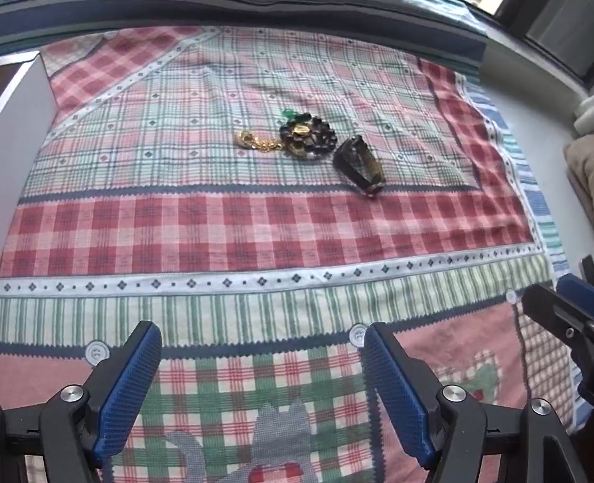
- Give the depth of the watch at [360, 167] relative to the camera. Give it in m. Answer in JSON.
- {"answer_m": 0.375}
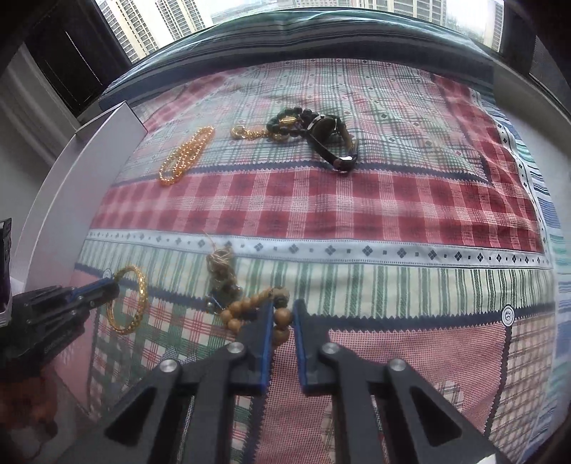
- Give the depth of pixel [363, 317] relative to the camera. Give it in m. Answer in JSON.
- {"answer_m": 0.160}
